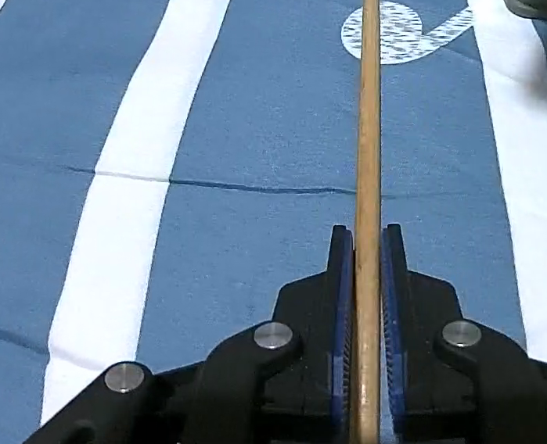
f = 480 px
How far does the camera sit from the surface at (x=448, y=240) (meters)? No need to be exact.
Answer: 0.13 m
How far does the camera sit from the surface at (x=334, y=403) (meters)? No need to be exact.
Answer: 0.07 m
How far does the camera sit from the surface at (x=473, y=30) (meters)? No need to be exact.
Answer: 0.17 m
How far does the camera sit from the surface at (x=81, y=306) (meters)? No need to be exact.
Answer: 0.14 m
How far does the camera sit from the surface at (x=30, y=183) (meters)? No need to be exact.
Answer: 0.16 m
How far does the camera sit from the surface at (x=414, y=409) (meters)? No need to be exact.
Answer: 0.07 m
